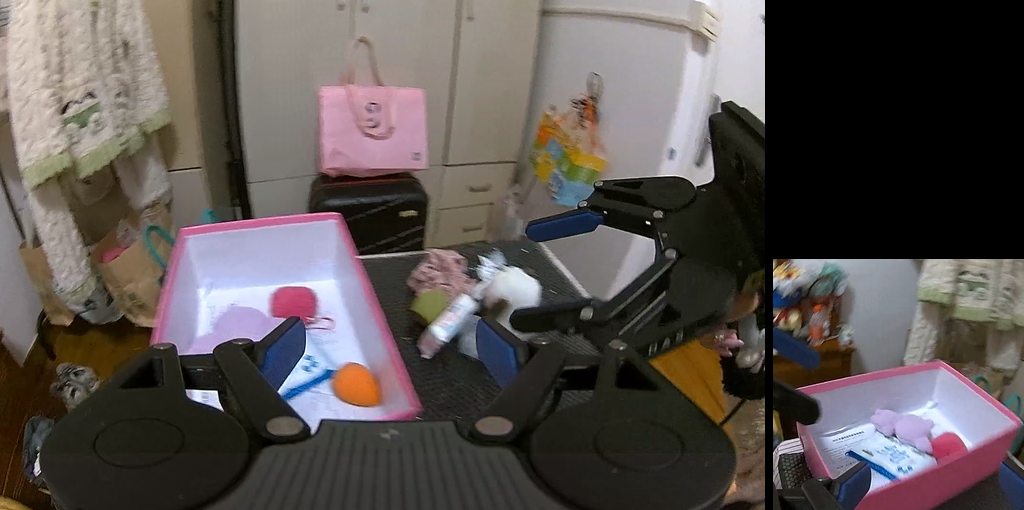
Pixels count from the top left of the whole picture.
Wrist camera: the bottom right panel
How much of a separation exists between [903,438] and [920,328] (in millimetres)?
689

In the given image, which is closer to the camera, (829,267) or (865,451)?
(865,451)

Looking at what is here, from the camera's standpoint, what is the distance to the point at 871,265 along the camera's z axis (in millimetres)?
1371

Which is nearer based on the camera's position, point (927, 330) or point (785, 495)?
point (785, 495)

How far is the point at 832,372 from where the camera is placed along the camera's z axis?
119.8 centimetres

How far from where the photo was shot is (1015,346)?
1178 millimetres

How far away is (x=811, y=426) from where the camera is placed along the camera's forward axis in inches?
16.18

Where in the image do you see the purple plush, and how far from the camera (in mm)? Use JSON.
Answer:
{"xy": [908, 425], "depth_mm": 439}

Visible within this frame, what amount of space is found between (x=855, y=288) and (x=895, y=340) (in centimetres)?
43.6

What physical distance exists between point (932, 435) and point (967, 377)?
2.485 ft

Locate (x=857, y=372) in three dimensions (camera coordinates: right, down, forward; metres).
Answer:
(-0.268, -0.079, 1.697)

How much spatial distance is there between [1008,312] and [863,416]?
839 mm

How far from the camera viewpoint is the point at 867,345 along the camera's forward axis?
1621 millimetres

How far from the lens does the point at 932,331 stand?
1.04 m

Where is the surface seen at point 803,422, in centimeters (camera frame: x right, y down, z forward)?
(-5.7, 2.2, 14.9)

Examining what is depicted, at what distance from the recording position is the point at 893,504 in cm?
27.1

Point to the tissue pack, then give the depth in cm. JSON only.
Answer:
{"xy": [895, 455], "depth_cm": 40.1}

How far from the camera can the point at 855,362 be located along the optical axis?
1654mm
